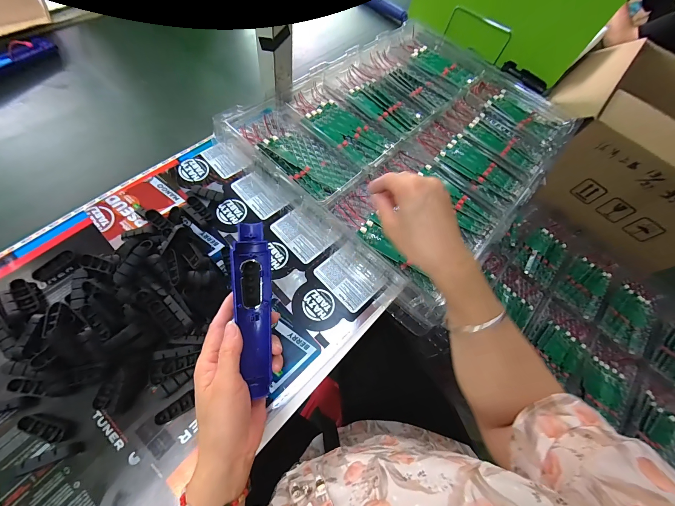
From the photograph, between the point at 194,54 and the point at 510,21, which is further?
the point at 510,21

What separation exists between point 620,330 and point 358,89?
0.718 m

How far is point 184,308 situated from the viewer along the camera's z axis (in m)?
0.328

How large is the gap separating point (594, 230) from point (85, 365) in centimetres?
100.1

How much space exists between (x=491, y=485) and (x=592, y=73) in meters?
0.996

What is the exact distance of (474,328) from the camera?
11.25 inches

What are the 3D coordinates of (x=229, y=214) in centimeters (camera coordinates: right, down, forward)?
(-16.3, -5.8, 42.6)

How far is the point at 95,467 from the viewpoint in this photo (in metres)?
0.287

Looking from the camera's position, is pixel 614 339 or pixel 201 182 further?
pixel 614 339

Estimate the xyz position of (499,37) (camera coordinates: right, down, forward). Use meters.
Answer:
(0.396, -0.525, 0.692)

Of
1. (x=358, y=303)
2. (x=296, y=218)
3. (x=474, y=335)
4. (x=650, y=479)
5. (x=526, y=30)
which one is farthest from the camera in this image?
(x=526, y=30)

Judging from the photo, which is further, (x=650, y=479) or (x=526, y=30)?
(x=526, y=30)

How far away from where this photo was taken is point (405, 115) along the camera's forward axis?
531mm

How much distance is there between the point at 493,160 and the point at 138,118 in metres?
0.694

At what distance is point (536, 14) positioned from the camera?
67.3 cm

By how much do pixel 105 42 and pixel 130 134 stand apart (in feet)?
0.671

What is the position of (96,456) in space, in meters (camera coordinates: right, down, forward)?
(-0.247, 0.208, 0.290)

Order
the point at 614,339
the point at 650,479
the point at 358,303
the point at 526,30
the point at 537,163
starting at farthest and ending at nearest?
the point at 526,30
the point at 614,339
the point at 537,163
the point at 358,303
the point at 650,479

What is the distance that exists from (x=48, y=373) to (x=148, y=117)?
0.503 metres

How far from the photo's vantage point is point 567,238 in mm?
704

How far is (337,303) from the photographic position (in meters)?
0.385

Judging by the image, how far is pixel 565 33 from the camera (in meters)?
0.624

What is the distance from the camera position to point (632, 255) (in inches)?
26.99
